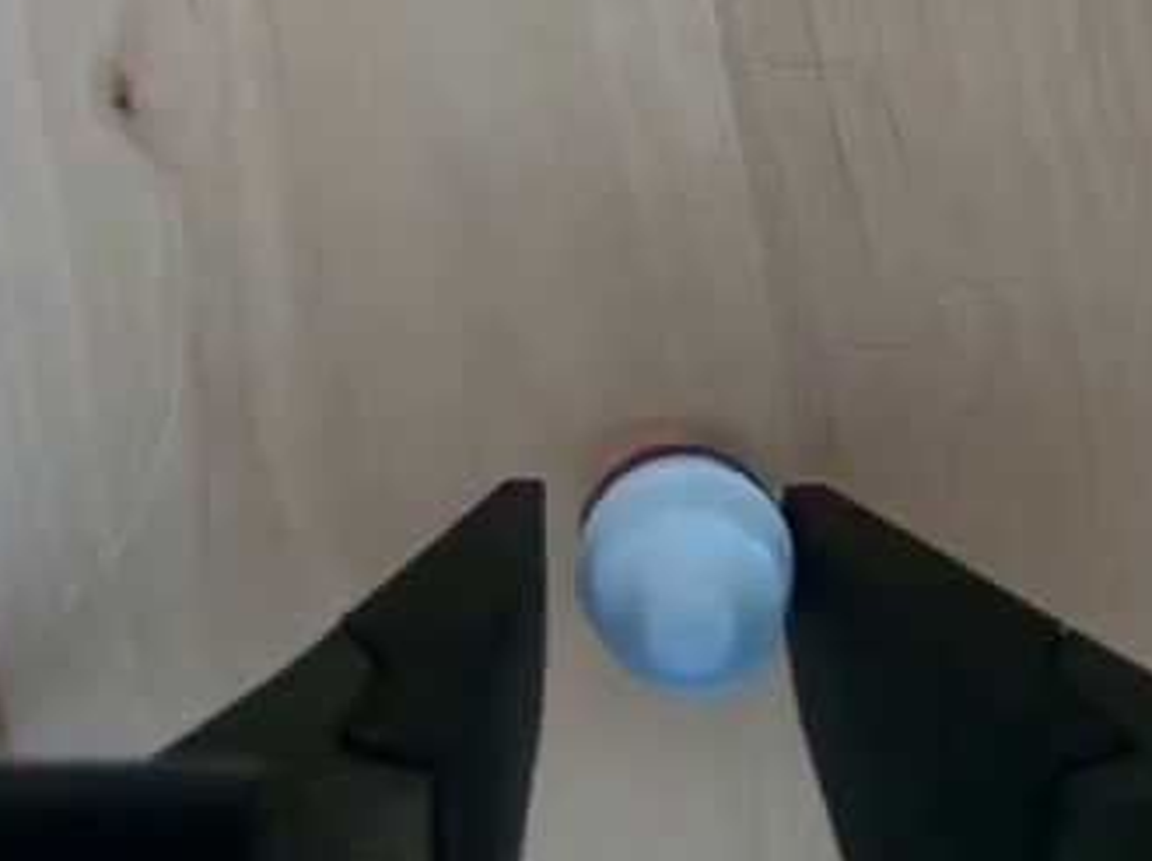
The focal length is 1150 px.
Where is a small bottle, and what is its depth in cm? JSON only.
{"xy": [688, 540], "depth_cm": 8.9}
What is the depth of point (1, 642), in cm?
12.9
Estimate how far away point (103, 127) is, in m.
0.124
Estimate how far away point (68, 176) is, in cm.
12.4
